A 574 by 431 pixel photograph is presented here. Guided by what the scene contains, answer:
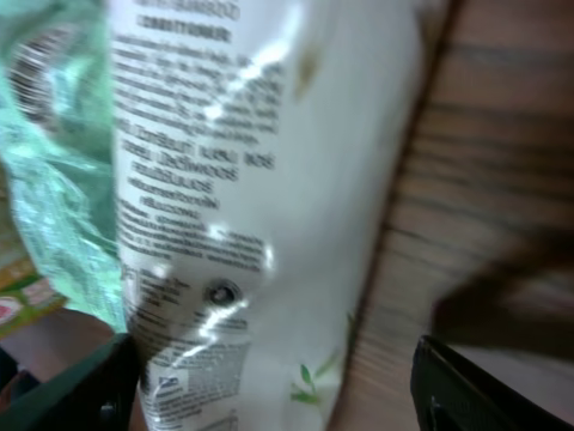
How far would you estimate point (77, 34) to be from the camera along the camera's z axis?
0.090 metres

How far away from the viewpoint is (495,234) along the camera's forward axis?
81 mm

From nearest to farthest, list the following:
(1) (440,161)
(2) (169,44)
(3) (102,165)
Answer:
1. (2) (169,44)
2. (1) (440,161)
3. (3) (102,165)

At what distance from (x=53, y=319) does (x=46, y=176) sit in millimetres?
253

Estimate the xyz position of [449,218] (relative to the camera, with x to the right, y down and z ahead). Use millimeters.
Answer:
(35, 1, 85)

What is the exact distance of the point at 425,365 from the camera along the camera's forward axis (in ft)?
0.291

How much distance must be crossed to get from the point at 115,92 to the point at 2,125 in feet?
0.198

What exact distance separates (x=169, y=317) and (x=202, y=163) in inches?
1.42

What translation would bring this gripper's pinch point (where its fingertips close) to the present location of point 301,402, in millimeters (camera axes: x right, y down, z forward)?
(7, 15, 8)

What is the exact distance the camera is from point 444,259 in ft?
0.295

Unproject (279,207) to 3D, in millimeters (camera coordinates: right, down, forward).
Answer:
(-1, -1, 69)

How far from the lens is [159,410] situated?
0.304 ft

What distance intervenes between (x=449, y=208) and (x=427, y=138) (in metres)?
0.016

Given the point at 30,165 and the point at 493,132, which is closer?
the point at 493,132

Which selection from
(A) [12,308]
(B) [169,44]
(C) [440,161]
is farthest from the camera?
(A) [12,308]

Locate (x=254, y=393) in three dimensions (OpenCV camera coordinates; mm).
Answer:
(-8, 44, 95)

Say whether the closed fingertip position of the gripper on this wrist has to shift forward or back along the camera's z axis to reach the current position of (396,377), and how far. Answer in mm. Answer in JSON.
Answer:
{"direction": "forward", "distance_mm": 23}

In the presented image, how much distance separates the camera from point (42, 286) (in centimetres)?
16.1

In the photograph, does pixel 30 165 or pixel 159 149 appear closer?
pixel 159 149

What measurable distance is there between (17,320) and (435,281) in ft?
0.552

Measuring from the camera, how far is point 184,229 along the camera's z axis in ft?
0.237

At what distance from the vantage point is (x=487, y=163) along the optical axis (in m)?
0.075

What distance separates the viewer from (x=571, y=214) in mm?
72

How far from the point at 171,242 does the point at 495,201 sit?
0.064 meters

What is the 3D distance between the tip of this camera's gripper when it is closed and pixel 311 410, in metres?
0.024

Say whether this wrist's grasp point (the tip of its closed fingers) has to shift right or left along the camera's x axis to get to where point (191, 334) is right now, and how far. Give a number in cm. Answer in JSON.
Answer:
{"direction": "left", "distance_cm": 1.7}

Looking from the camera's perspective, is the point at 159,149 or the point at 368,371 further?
the point at 368,371
